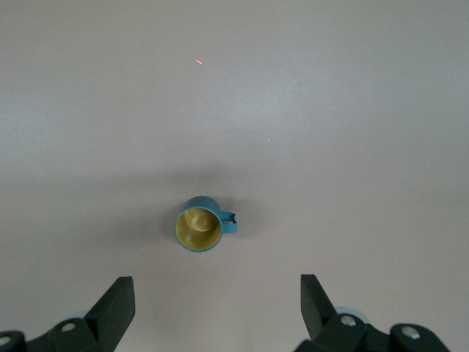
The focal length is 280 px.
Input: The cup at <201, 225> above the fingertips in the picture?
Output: yes
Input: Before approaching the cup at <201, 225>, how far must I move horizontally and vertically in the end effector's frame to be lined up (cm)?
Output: left by 5.6 centimeters and down by 8.4 centimeters
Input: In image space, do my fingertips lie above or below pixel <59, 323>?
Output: above
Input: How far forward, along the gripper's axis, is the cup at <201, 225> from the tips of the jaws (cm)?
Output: 40.0 centimeters
